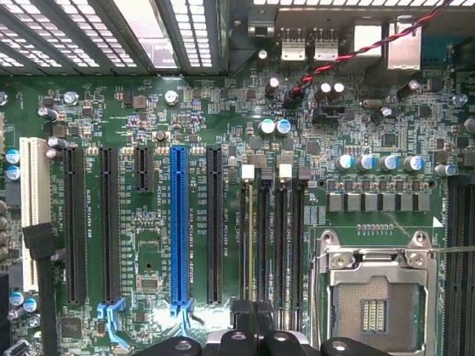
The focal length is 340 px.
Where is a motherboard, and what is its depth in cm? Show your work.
Pixel: (191, 194)
Opposite edges: (6, 237), (447, 214)
Apparent size = √((447 - 6)² + (237 - 214)²) = 442 px
Physical size ≈ 26.5 cm
Distance = focal length · physical size / apparent size = 340 · 26.5 / 442 = 20.4 cm
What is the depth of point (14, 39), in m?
0.148
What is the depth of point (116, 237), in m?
0.199
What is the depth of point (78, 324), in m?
0.202
